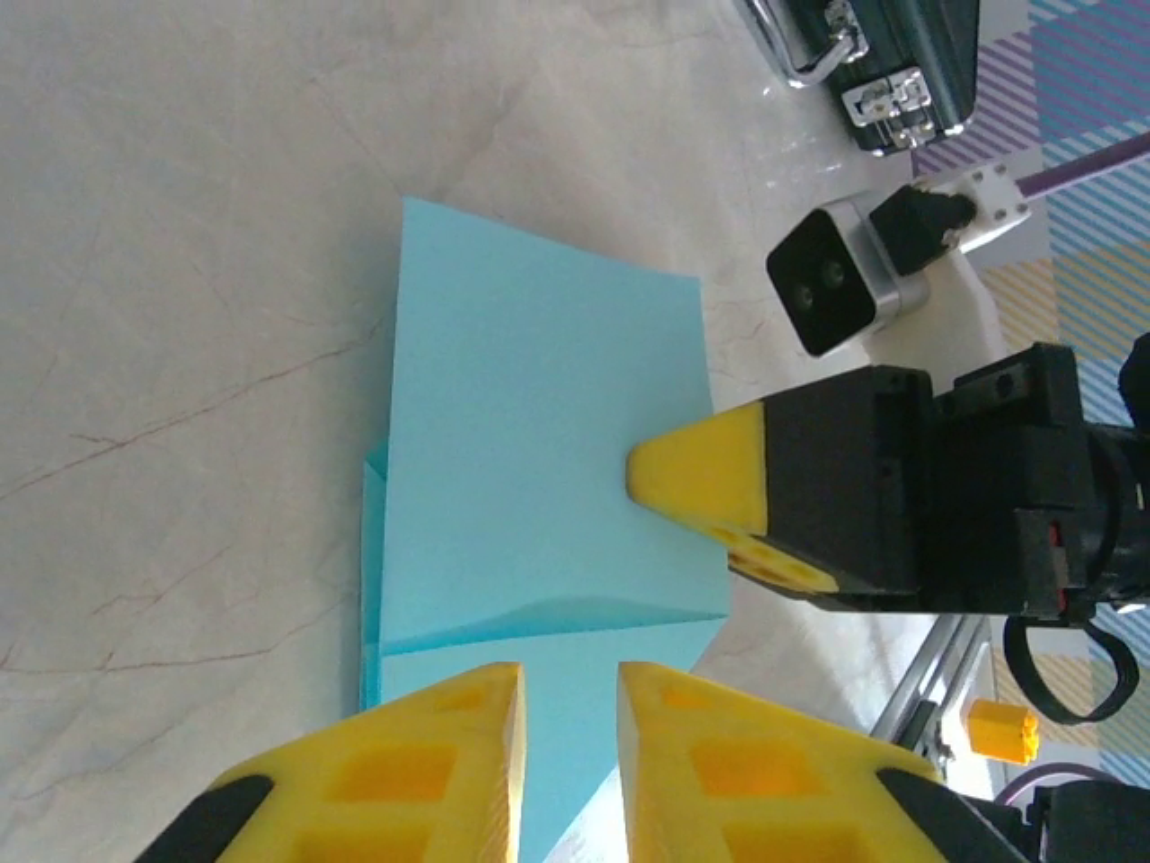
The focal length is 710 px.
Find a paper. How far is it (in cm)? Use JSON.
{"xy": [548, 355], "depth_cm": 18.3}
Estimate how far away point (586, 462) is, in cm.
18.5
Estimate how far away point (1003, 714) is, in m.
0.56
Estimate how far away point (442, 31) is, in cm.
19.1
